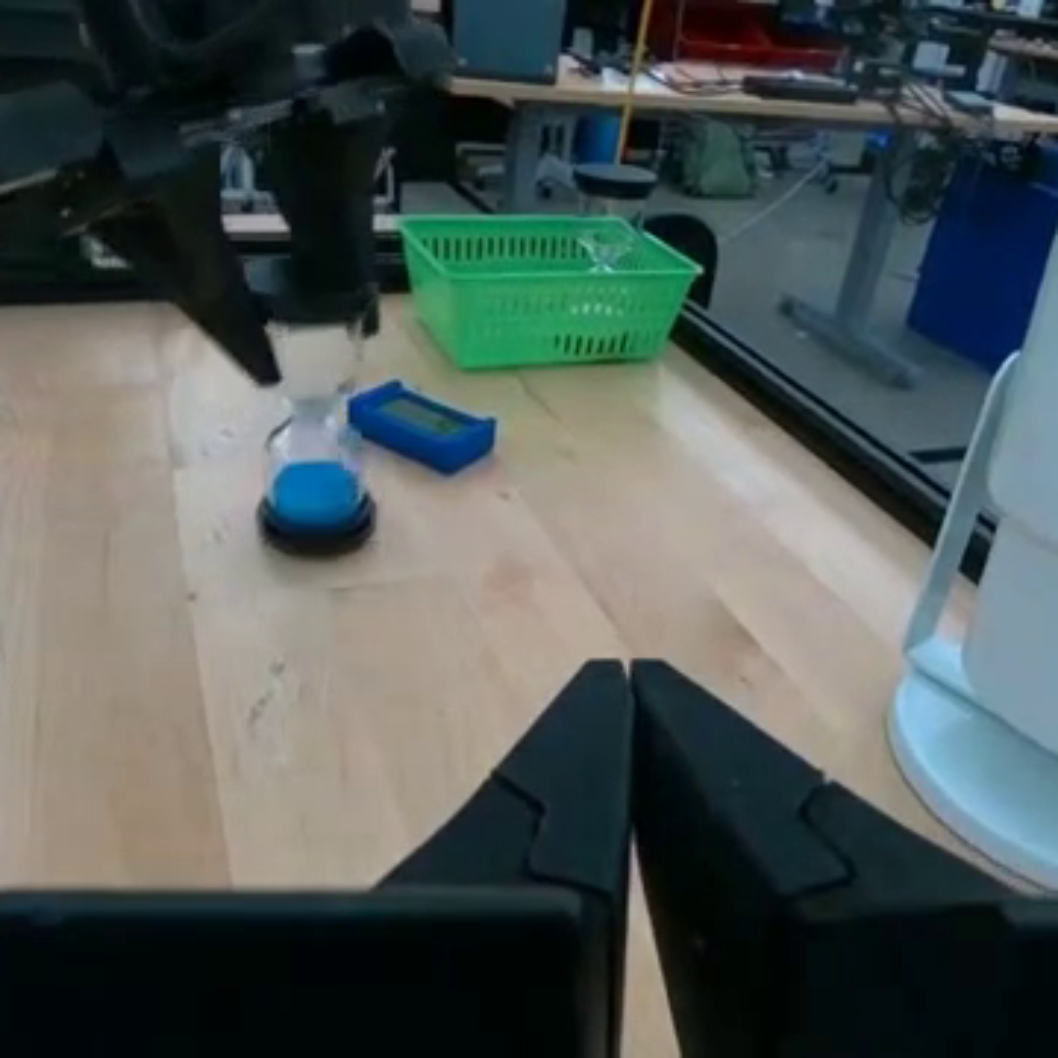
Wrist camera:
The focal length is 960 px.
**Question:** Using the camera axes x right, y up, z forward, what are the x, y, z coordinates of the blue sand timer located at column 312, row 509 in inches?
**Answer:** (-3.2, 0.4, 14.0)

